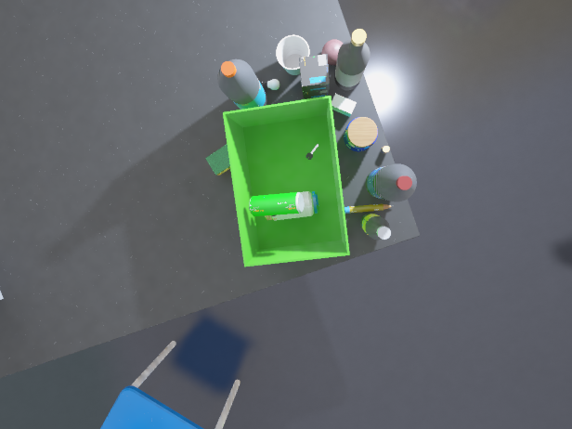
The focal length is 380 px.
depth check: the cup near (292, 53) vs the bottle near (392, 183), which is farther
Reply in plain English. -> In this photo, of the cup near (292, 53) and the bottle near (392, 183), the more distant one is the cup.
From where this photo was taken, how far away is the spot at pixel (36, 244)? (in cm) Round it. Reply in plain English. -> The spot at pixel (36, 244) sits 121 centimeters from the camera.
The block near (343, 105) — depth? (in cm) Round it. Reply in plain English. -> The block near (343, 105) sits 105 centimeters from the camera.
How distant is the spot at pixel (161, 171) from the cup near (292, 53)? (in cm) Round it. Reply in plain English. -> The straight-line distance between the cup near (292, 53) and the spot at pixel (161, 171) is 53 centimeters.
Check: the spot at pixel (369, 211) nearer than 80 centimeters to camera? True or false? -> false
Is the spot at pixel (264, 68) less than 80 centimeters out from the lens? True or false? -> false
What's the depth to the spot at pixel (214, 221)? (in cm) Round it. Reply in plain English. -> From the viewpoint of this photo, the spot at pixel (214, 221) is 116 centimeters away.
